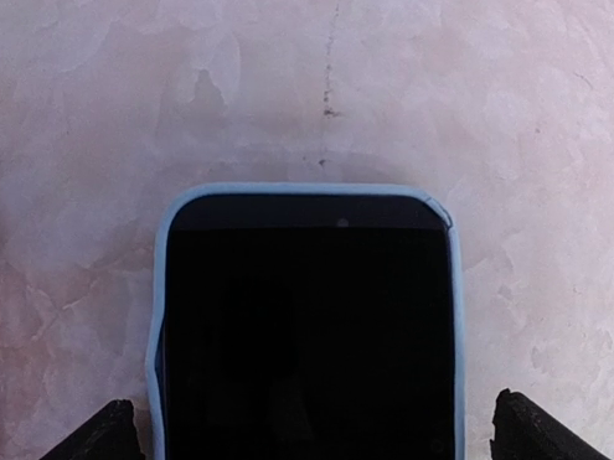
Check whether the distance from the camera to the light-blue phone case near (309, 191) is below 6 cm.
[1] Yes [2] No

[2]

The black-screened phone near (309, 345) — depth?
[1] 10 cm [2] 2 cm [3] 6 cm [4] 3 cm

[1]

Measure the light-blue phone case near (309, 191) to point (586, 56), straight line.
[1] 6 cm [2] 9 cm [3] 13 cm

[3]

Range to point (166, 174)?
[1] 16 cm [2] 11 cm [3] 8 cm [4] 23 cm

[2]

